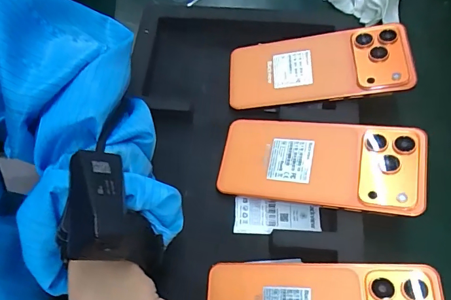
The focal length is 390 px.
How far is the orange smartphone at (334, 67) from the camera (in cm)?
36.8
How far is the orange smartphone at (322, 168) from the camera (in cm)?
32.8
